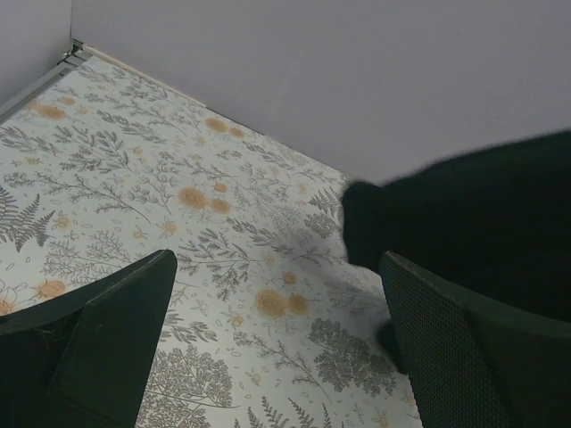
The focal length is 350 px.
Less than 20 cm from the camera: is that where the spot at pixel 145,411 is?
no
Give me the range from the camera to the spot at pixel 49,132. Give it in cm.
45.0 cm
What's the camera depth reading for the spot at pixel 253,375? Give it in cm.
36.5 cm
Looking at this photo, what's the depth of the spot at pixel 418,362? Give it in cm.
11.0 cm
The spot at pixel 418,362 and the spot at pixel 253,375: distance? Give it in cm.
29.1 cm
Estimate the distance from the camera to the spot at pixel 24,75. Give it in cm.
51.1 cm
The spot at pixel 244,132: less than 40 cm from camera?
no
